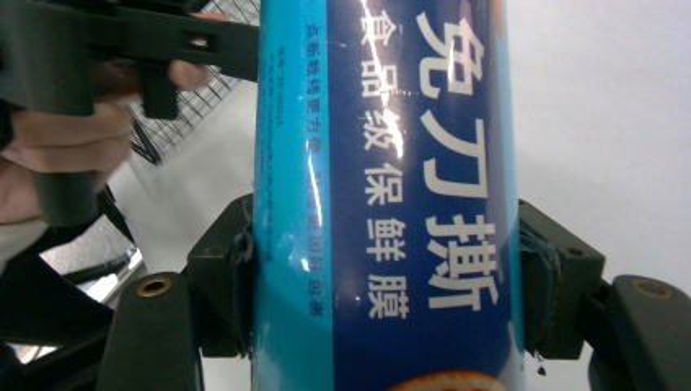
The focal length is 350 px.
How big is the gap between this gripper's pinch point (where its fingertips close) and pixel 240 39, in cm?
10.2

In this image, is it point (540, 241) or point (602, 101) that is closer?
point (540, 241)

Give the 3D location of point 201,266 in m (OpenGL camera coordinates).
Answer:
(-0.026, -0.013, -0.064)

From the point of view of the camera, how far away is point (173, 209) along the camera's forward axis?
0.957ft

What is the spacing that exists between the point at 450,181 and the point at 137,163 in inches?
13.90

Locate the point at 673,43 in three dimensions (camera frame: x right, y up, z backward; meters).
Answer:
(0.178, 0.083, -0.190)

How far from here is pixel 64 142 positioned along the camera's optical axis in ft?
0.505

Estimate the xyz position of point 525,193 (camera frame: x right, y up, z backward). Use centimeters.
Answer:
(9.6, 0.2, -18.7)

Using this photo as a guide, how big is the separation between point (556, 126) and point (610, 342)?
0.164 metres

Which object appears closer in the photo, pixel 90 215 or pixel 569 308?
pixel 569 308

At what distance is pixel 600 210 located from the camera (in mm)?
169

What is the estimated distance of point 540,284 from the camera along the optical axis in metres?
0.072

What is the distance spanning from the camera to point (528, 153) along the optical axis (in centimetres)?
19.5

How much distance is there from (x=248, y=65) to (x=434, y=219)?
0.426ft

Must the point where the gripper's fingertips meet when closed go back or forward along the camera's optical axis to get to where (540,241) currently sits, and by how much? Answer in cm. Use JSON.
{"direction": "back", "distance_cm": 3.8}

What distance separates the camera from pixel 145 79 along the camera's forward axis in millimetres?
167

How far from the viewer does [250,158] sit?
0.281m

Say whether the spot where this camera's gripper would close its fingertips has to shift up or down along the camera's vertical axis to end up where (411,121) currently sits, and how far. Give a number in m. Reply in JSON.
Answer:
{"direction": "up", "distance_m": 0.021}

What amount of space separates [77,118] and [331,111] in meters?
0.149

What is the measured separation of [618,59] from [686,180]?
80mm

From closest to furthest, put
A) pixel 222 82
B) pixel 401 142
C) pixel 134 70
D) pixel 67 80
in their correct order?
pixel 401 142 < pixel 67 80 < pixel 134 70 < pixel 222 82

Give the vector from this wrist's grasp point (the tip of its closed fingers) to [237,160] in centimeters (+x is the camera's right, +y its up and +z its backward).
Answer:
(-9.5, 3.7, -17.3)

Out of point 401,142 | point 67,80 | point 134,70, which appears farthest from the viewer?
point 134,70

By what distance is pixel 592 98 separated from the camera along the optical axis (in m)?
0.195

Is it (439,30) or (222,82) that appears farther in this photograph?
(222,82)

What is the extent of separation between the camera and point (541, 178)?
18.7 cm
